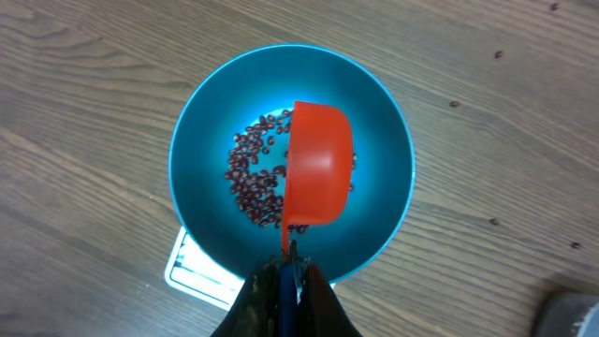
Measured from the camera, the farther of the point at [238, 120] and the point at [363, 31] is the point at [363, 31].
From the lens, the point at [498, 260] is about 302 mm away.
The segment joining the point at [214, 65] and the point at [239, 112] has a length of 91 mm.
The distance between the lens and the point at [239, 112] is 257 mm.
As the crow flies, the point at [238, 120] to the point at [498, 260] is 289 mm.
From the viewpoint of this photo, the point at [214, 65] is 315 mm away.
From where the picture was taken, the point at [33, 296] is about 300 mm away.
